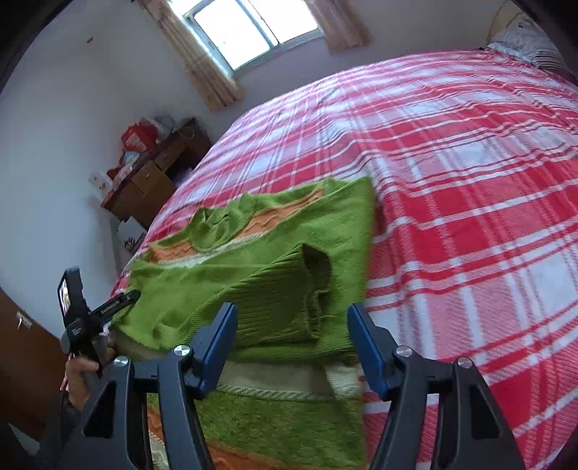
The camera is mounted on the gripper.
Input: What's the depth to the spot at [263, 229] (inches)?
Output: Around 9.8 inches
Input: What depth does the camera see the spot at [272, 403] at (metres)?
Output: Around 0.120 metres
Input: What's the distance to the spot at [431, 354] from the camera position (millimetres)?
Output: Around 93 millimetres
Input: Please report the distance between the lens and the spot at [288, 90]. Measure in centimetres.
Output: Around 163.5 centimetres
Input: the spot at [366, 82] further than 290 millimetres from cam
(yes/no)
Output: Yes
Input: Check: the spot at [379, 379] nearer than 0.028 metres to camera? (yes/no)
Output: No
